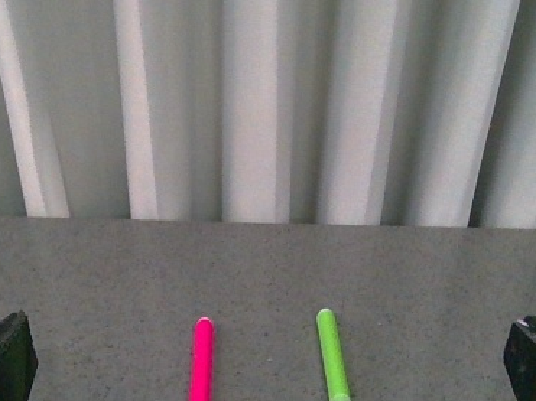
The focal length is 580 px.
my fingertips and the pink pen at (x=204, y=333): how far apart, in centimetres? Leave out the unit.
37.5
Lining up with the green marker — what's the left/right and up/down move for the gripper, in centimetres?
right 8.2, down 25.7
How far in the gripper's pointing direction does the green marker lie beyond the fingertips, in centimetres? Leave out the unit.
23.0
